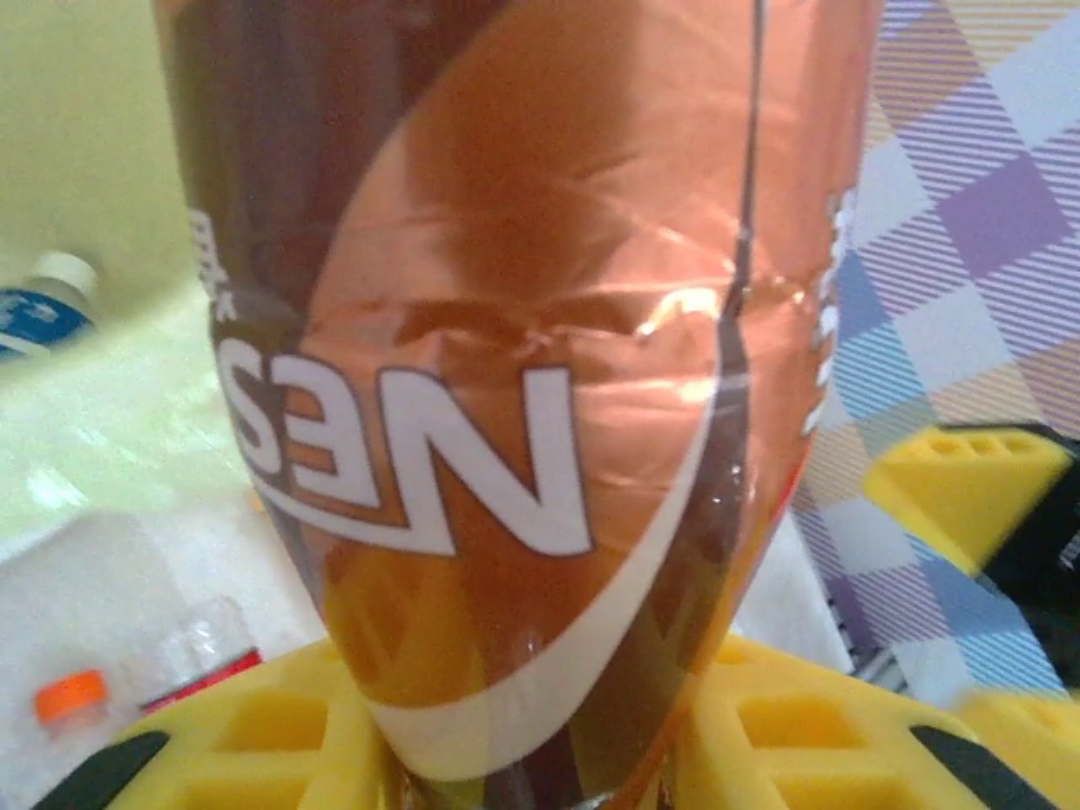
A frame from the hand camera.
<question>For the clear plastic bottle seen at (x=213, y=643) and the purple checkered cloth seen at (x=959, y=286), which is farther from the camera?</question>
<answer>the purple checkered cloth</answer>
